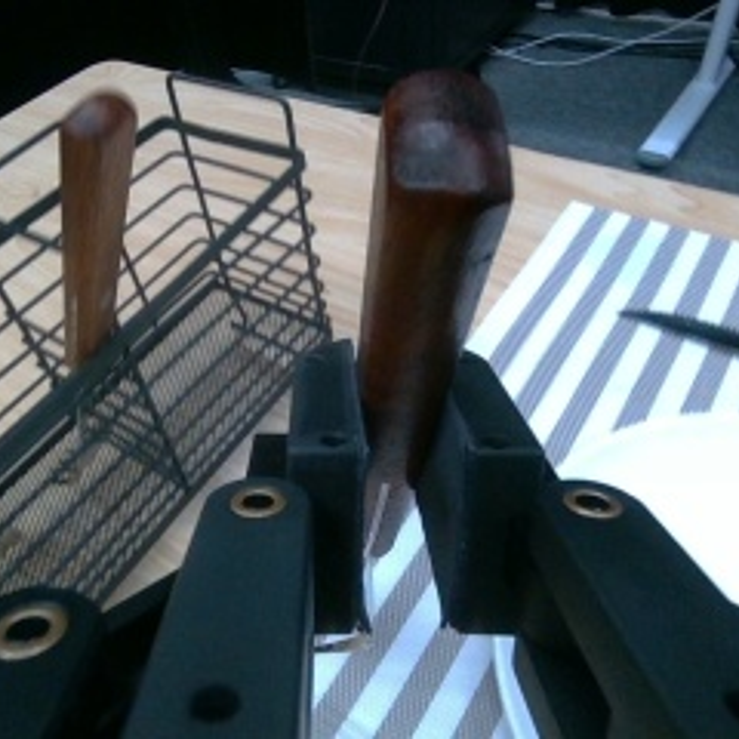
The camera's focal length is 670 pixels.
Query: teleop here, will the wooden-handled knife seen at (96, 130) fit between the pads at 0.03 meters open?
Result: yes
Query: From this vantage point, how far off is the striped placemat seen at (598, 374) in m? Round it.
Result: 0.33 meters, roughly.
Query: Using depth, how far is the striped placemat seen at (598, 374) from the wooden-handled knife seen at (96, 130) in m? Round it.
Result: They're about 0.27 meters apart.
